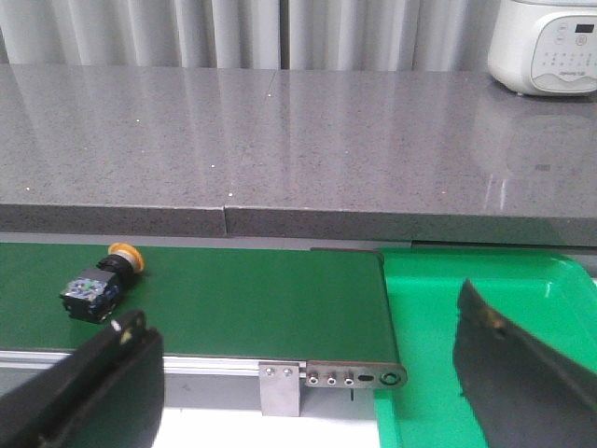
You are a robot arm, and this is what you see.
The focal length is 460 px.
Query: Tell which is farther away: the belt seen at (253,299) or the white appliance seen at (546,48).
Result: white appliance
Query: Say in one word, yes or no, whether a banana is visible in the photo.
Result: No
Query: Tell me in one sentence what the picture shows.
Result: The picture shows a gripper's view of a black and orange object on a dark green belt-like surface, beside a bright green tray and in front of a grey countertop.
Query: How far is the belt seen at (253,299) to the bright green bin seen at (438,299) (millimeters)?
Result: 231
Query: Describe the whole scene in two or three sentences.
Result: A dark green, metal-edged surface that looks like a conveyor belt runs in front of a speckled grey countertop, with a bright green tray to its right. A black faceted object with an orange, rounded end lies on the dark green surface. A white appliance sits on the countertop at the upper right, and two blurry dark gripper fingers show near the bottom.
